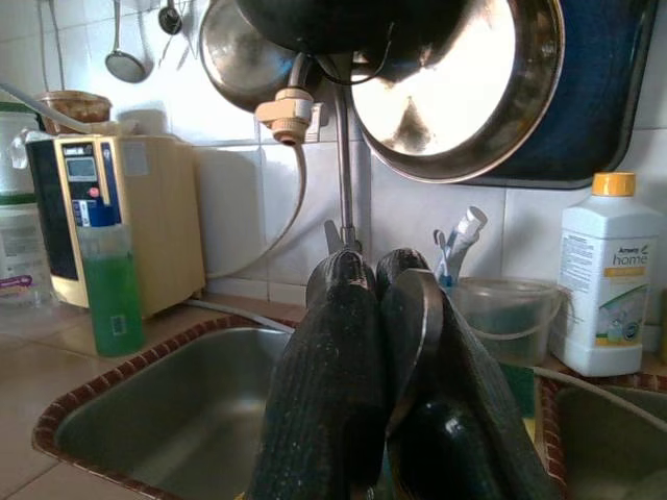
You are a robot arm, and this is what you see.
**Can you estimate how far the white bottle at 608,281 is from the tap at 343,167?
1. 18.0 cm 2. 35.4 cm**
2.

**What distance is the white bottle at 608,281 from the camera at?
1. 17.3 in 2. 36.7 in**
1.

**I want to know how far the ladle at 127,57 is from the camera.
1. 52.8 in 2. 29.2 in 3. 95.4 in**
2.

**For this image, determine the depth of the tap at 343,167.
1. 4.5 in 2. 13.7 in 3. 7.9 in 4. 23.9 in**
4.

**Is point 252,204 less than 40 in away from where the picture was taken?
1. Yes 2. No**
1.

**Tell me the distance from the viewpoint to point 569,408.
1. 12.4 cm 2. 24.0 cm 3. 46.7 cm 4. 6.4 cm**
3.

